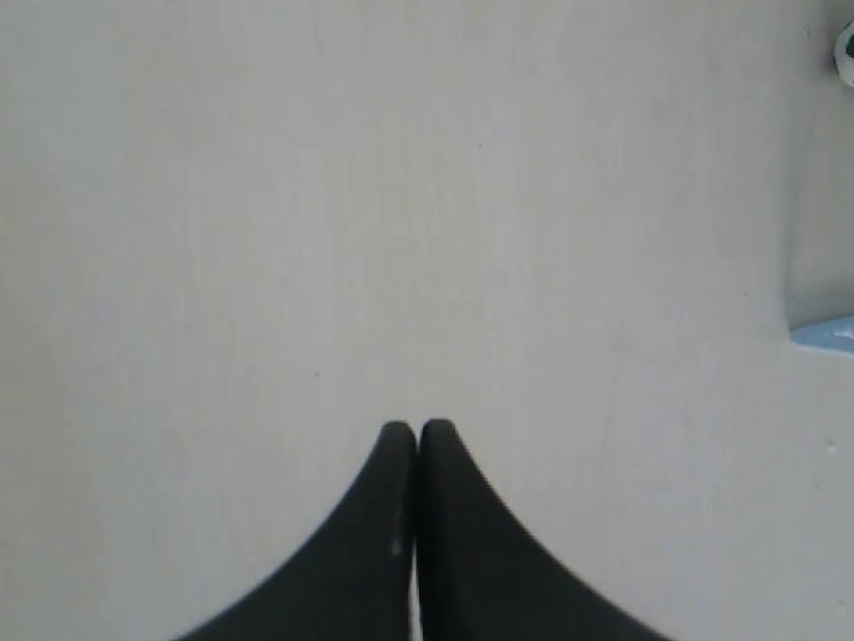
1. Estimate the straight-line distance from the gripper tips to the ball. Use centimetres. A rough figure will do.
About 31 centimetres straight-line.
